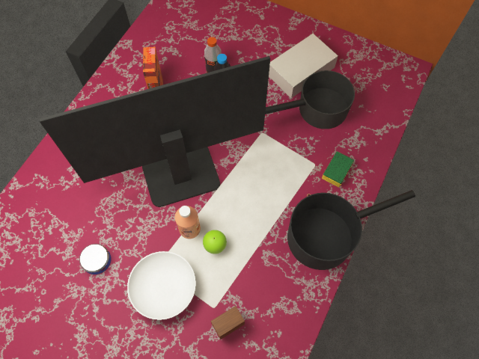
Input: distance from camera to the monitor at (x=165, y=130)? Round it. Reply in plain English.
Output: Close to 4 feet.
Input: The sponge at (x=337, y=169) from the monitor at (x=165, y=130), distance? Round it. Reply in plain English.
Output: I'd say 2 feet.
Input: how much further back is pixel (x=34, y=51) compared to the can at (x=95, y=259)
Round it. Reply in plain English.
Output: Approximately 5 feet.
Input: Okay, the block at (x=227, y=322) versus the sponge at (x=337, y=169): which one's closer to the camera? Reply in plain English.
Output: The block, it seems.
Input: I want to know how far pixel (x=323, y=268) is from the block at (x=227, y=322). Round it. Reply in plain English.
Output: Just about 1 foot.
